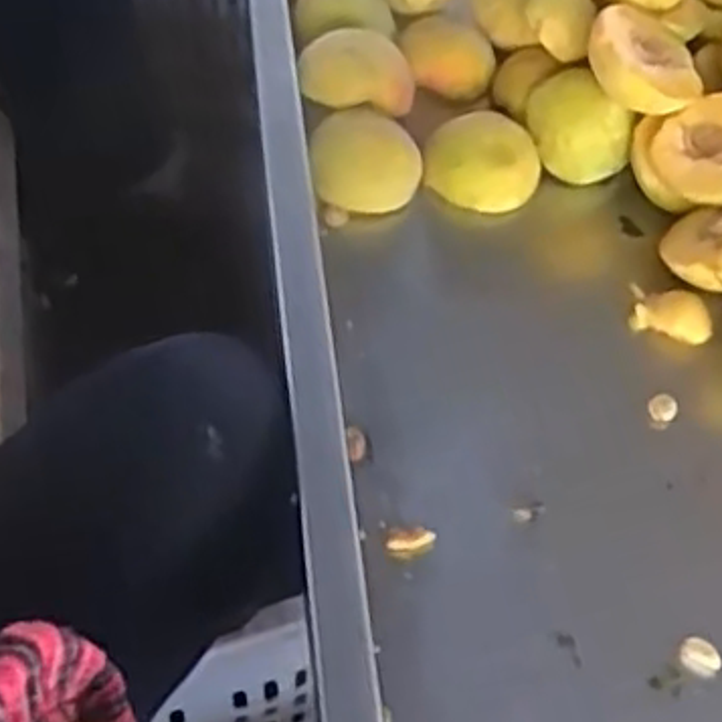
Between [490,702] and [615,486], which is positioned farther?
[615,486]

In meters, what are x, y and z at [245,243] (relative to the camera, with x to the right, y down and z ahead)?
(-0.108, -0.112, 1.071)

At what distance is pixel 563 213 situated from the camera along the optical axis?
2.094 feet

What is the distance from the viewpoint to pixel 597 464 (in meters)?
0.532

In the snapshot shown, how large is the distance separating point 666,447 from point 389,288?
16.1 cm

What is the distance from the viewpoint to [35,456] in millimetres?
479

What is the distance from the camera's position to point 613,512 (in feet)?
1.699

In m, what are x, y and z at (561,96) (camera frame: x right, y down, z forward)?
(0.113, -0.150, 0.626)

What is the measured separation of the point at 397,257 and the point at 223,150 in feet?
1.751

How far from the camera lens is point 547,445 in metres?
0.535

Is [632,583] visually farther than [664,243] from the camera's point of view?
No

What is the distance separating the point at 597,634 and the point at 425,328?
17.5 cm

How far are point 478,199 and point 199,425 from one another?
0.742 feet

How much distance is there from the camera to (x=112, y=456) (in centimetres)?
47.0

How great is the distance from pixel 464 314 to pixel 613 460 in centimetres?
11.0

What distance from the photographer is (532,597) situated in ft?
1.604

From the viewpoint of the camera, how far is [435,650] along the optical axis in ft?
1.558

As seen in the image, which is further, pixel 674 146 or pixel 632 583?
pixel 674 146

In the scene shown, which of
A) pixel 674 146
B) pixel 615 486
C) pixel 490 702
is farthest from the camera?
pixel 674 146

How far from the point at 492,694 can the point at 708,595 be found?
108 mm

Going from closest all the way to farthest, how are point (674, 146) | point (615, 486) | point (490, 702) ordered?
point (490, 702) < point (615, 486) < point (674, 146)

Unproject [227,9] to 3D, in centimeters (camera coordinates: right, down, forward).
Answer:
(-13.3, -35.3, 111.8)

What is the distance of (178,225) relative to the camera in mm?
1102
